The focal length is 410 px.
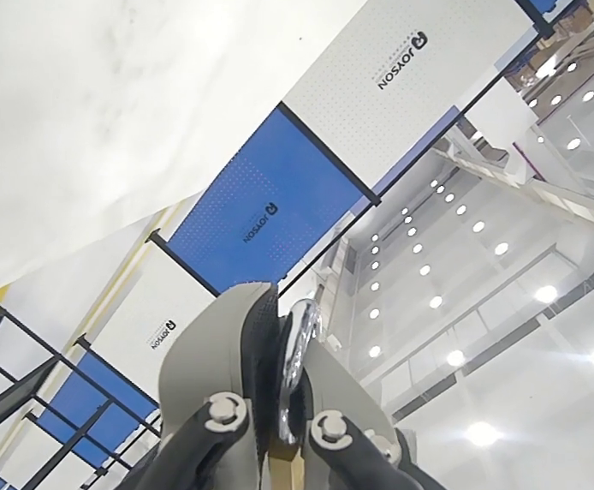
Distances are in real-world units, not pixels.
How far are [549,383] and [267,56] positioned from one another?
29.238ft

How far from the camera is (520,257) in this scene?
30.637ft

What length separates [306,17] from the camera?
17.88 inches

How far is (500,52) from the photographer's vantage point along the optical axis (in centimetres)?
278.0

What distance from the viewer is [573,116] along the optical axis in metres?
10.31

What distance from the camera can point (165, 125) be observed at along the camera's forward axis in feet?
1.16

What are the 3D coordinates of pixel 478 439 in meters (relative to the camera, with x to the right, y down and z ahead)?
(3.630, 3.816, 7.567)

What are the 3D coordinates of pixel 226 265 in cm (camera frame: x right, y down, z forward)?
(-59.4, 16.9, 348.8)

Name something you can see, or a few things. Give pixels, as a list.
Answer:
- silver shackle (299, 353)

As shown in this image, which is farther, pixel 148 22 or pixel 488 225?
pixel 488 225

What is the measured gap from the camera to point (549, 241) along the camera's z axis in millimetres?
9104

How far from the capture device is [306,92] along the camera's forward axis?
3.10m

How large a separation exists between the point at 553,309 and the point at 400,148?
7285 millimetres

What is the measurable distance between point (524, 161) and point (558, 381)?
16.334 ft

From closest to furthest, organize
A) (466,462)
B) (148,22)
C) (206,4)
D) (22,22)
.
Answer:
(22,22)
(148,22)
(206,4)
(466,462)

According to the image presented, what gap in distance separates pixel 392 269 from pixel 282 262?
8.78 meters

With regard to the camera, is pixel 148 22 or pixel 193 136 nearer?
pixel 148 22

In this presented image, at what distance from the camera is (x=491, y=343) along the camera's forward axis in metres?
8.69
